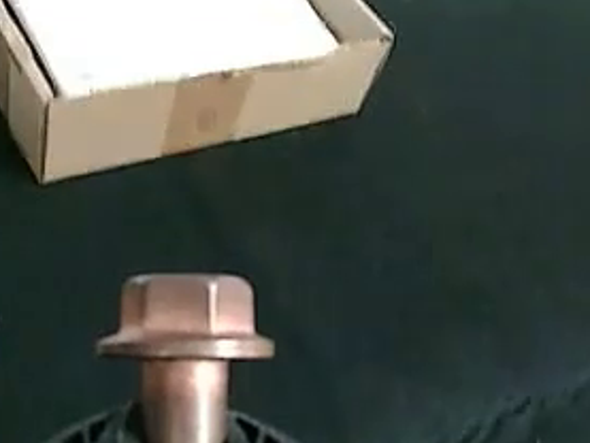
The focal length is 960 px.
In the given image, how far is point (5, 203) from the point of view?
42.9cm

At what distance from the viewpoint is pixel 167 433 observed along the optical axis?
12.1 cm

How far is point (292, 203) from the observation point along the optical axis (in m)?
0.474

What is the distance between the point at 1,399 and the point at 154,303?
269 millimetres

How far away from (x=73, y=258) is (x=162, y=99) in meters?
0.084

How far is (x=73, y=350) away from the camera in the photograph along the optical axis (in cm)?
38.8

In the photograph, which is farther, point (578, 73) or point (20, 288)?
point (578, 73)

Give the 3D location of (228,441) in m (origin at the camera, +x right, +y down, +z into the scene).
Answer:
(-0.008, 0.028, 0.122)

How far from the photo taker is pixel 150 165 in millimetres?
467

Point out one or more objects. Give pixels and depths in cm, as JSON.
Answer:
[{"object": "copper bolt", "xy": [188, 322], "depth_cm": 11.8}]

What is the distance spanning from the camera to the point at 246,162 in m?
0.485

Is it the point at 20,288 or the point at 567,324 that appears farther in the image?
the point at 567,324

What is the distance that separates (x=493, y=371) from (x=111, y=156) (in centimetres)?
20.2

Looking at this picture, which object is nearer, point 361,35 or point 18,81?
point 18,81

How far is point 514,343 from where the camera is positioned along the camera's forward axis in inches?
17.70

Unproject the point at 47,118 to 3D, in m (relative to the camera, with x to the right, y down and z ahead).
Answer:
(-0.106, -0.044, 0.413)

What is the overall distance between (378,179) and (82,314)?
17.7 cm

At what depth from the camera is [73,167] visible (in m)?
0.444
